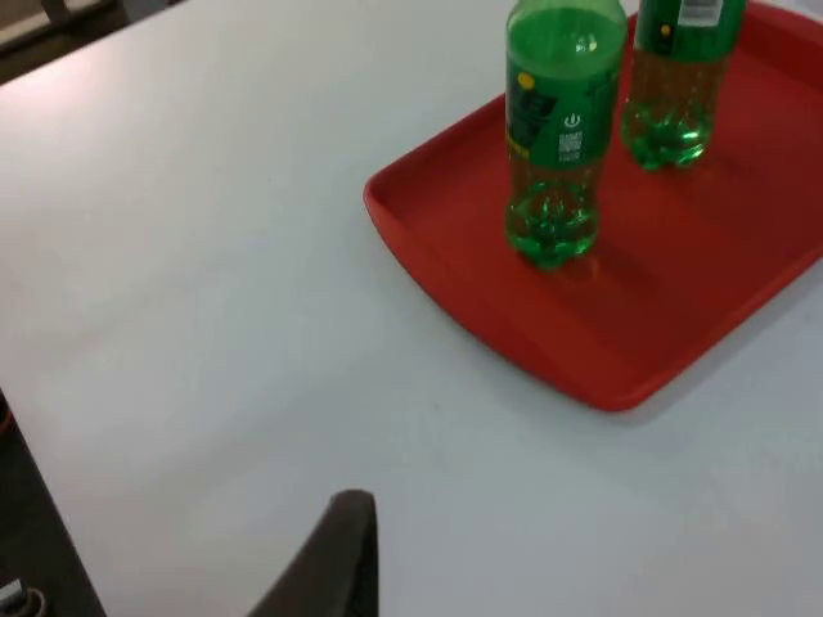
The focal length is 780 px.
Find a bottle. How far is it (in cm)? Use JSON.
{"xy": [563, 44], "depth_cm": 39.5}
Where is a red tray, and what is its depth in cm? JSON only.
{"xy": [701, 243], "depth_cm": 52.8}
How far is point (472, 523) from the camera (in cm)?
43.5
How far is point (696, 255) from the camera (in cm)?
52.2
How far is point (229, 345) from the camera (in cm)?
52.2
